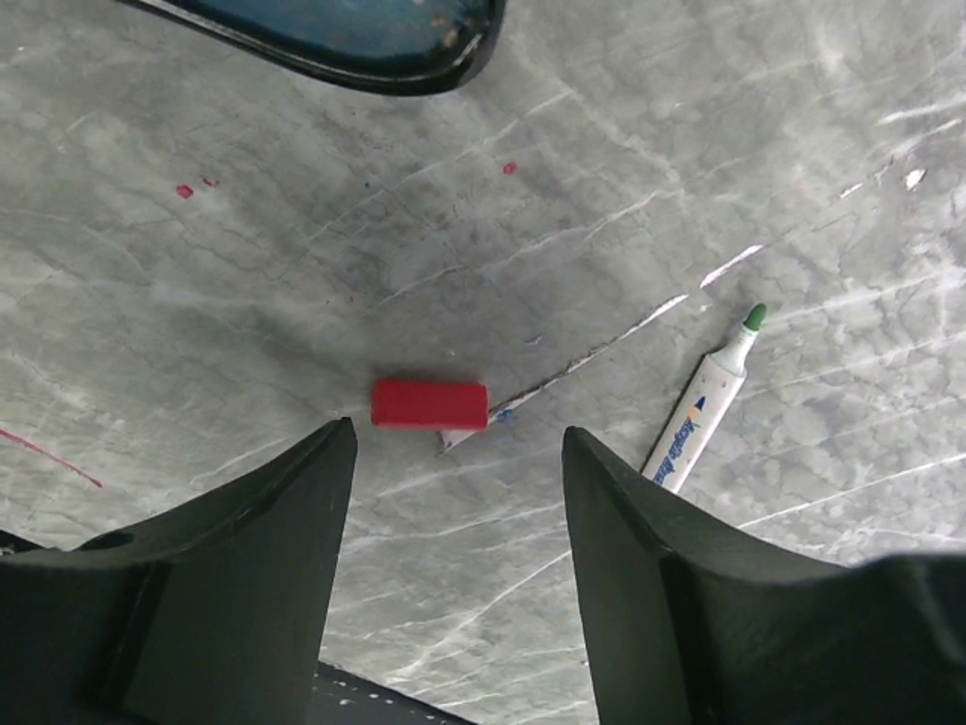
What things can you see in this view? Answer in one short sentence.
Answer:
I can see a small block, an uncapped marker and part of a dark, glossy container on a marbled surface, with the gripper's fingers in front.
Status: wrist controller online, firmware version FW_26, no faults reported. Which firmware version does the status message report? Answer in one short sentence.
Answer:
The status message reports firmware version FW_26.
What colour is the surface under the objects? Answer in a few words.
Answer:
Grey with pale streaks
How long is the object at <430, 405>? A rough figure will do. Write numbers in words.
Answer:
Three centimetres
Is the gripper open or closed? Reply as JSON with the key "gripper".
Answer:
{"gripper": "open"}
